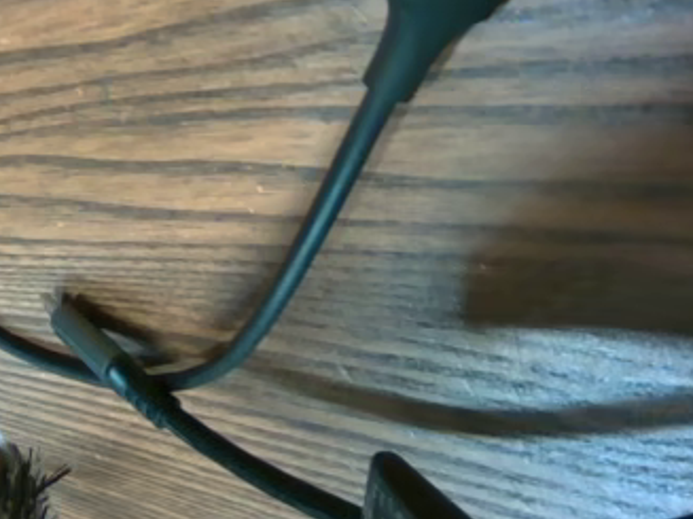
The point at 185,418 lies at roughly 5.6 in from the camera.
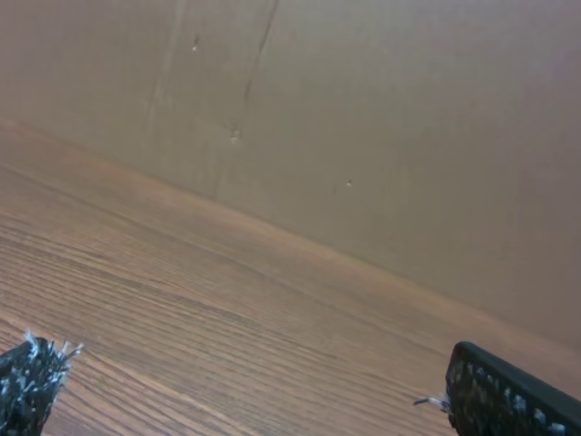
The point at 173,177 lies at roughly 25.7 in from the camera.
